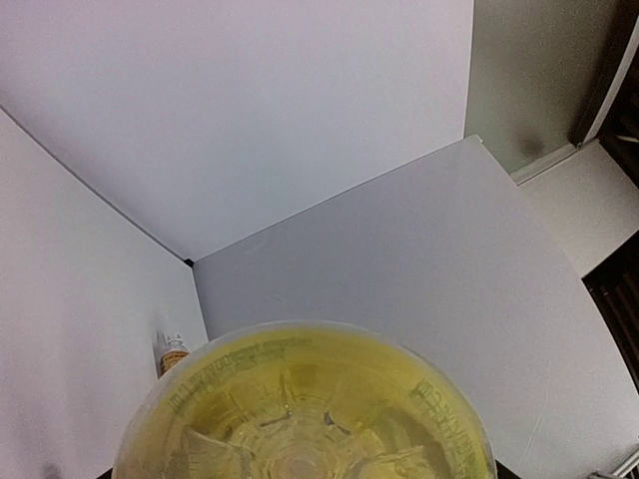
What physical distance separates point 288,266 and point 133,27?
692 mm

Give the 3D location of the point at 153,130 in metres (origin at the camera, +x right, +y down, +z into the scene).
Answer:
(-0.303, -0.201, 0.590)

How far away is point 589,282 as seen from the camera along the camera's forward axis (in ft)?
4.753

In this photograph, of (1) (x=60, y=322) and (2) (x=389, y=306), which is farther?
(2) (x=389, y=306)

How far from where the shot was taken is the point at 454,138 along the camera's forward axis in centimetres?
97.0

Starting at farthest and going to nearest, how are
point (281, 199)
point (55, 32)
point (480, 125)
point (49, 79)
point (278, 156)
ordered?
point (480, 125) > point (281, 199) > point (278, 156) > point (49, 79) > point (55, 32)

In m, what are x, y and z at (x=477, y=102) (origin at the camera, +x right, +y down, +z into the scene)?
(0.603, -0.474, 1.060)

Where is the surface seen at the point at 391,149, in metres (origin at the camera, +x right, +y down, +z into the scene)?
(0.227, -0.235, 0.906)

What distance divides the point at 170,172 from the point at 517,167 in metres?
1.650

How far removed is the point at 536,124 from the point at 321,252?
48.16 inches

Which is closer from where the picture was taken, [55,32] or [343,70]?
[55,32]

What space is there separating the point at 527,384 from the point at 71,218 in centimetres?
102.7

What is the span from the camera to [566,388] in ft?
1.990

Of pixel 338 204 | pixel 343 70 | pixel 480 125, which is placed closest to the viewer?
pixel 343 70

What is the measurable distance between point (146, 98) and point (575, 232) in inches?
71.20

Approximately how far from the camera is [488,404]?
0.650 meters

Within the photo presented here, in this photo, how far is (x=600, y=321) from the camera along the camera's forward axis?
647 mm

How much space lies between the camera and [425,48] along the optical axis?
0.655 meters

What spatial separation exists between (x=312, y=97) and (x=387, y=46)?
19.7 centimetres

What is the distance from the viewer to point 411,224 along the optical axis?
0.901 metres

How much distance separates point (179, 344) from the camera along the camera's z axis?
60.3 cm

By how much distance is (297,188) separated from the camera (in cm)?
90.1

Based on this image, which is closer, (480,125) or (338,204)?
(338,204)
